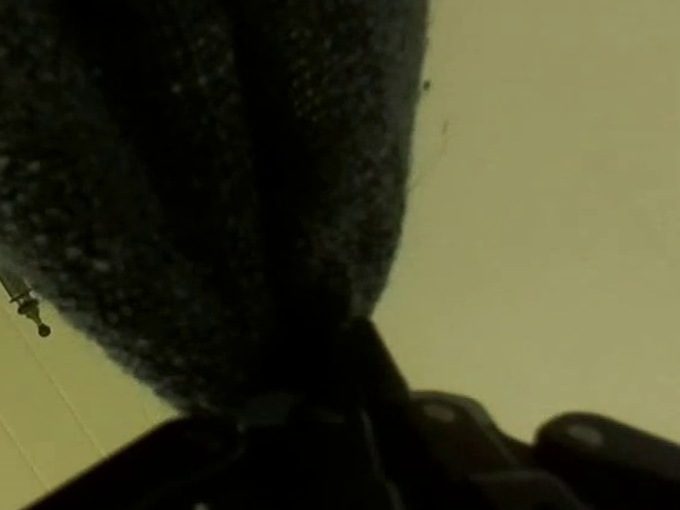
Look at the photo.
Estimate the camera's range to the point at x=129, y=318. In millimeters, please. 132 millimeters
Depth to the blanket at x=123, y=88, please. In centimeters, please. 12.7 centimeters
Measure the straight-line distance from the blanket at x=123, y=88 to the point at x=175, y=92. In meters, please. 0.008 meters
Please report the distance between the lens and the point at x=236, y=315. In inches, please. 5.8 inches
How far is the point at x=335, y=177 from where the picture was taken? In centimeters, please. 14.6 centimeters
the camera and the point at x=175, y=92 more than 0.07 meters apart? yep
